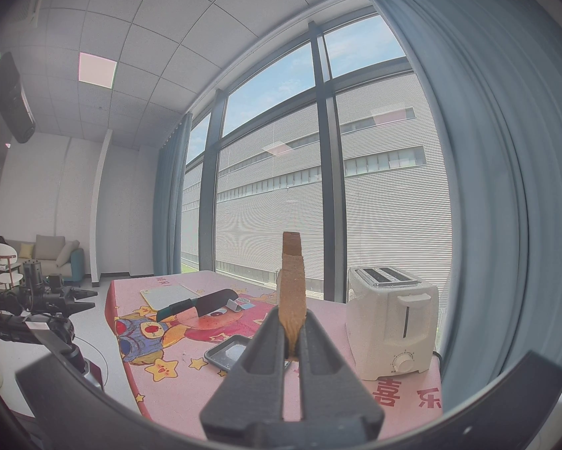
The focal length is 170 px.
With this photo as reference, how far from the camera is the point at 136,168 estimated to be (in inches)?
116.42

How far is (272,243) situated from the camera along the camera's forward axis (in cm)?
128.4

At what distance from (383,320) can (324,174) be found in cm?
81.8

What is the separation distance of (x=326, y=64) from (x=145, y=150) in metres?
3.952

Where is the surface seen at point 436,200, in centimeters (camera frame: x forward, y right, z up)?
(62.6, 73.5, 10.9)

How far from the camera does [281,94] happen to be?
4.227ft

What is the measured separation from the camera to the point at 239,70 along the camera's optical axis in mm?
1609

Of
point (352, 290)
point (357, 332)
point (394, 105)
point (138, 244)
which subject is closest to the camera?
point (357, 332)

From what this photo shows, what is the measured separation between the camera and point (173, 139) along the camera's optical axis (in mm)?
2507

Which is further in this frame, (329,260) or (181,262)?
(181,262)

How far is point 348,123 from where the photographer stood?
922 mm

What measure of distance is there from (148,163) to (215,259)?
3048 millimetres

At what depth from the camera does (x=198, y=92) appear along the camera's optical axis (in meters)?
1.898

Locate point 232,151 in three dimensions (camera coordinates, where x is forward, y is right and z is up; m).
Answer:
(1.727, -0.528, 0.778)

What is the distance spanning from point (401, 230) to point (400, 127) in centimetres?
56.2

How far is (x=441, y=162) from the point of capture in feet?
1.969

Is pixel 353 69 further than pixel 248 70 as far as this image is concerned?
No

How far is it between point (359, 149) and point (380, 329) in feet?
3.110

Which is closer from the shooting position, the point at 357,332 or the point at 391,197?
the point at 357,332

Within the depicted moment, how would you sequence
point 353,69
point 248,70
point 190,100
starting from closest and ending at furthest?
point 353,69 → point 248,70 → point 190,100

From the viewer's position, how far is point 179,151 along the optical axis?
2.190 metres

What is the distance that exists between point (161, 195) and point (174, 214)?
766mm

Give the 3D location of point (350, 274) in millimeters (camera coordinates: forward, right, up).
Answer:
(390, 166, -121)
